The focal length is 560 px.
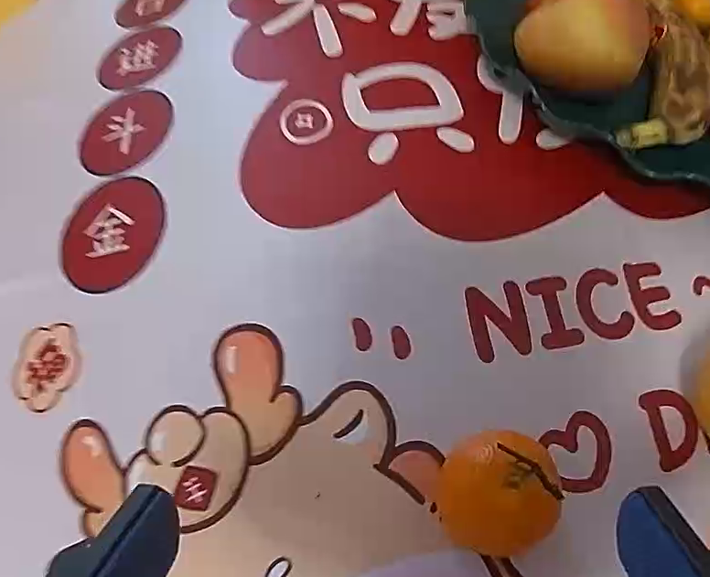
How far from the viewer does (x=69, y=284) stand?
0.760 ft

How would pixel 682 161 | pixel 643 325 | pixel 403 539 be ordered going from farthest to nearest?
1. pixel 682 161
2. pixel 643 325
3. pixel 403 539

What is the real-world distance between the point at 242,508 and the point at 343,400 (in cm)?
5.3

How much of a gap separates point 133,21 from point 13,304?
214 millimetres

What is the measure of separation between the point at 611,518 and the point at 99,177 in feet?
0.902

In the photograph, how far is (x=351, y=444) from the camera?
7.55 inches

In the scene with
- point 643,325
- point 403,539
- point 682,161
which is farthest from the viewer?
point 682,161

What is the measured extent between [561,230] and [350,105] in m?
0.120

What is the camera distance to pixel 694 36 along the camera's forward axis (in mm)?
241

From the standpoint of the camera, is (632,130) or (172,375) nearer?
(172,375)

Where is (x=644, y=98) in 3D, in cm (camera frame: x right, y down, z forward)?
(14.5, -10.1, 24.9)

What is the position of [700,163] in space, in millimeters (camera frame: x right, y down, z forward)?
(164, -64, 230)

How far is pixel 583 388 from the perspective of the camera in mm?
196

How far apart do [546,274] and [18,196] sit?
0.266 m

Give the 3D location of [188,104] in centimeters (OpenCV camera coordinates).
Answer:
(-9.0, -9.9, 28.2)

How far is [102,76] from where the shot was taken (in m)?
0.304

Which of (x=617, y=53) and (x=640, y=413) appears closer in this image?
(x=640, y=413)

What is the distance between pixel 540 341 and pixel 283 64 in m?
0.201

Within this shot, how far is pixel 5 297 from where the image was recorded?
232 mm

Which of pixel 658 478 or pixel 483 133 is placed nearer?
pixel 658 478

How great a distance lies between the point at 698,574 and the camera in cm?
7.0

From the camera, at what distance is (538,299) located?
8.49 inches

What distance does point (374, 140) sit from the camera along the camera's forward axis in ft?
0.853
